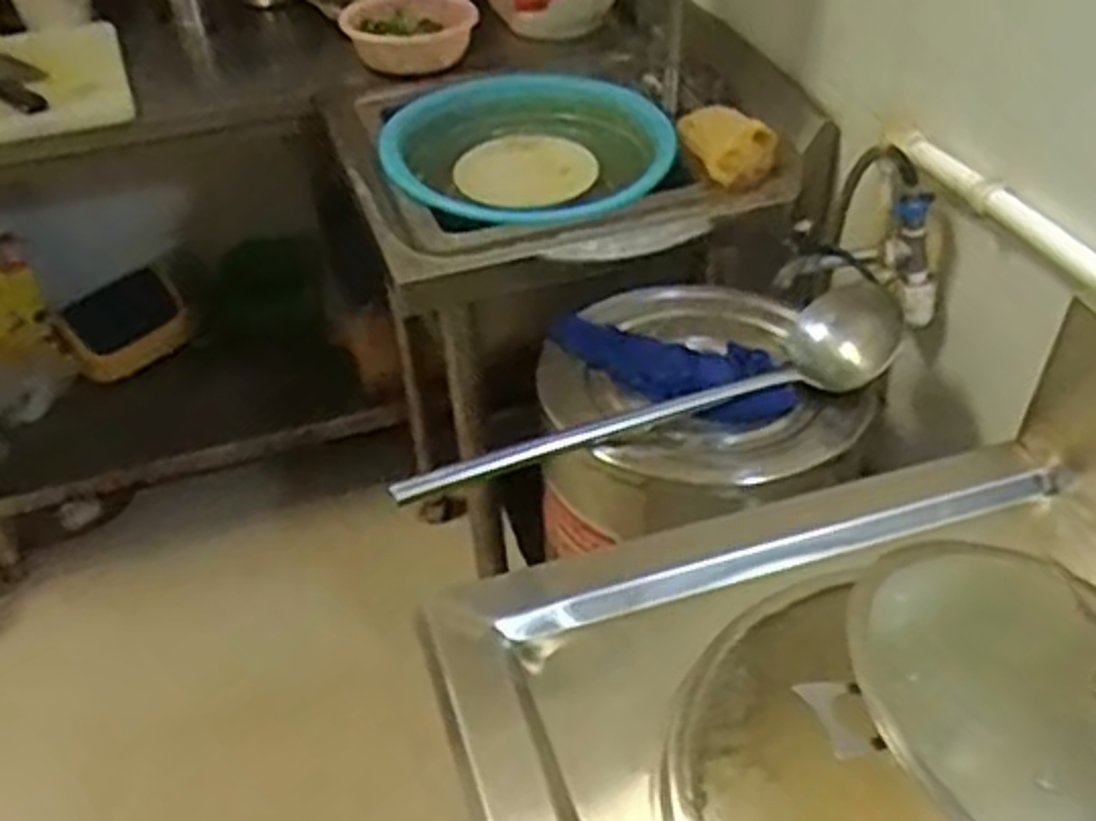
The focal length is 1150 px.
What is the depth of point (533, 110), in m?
1.379
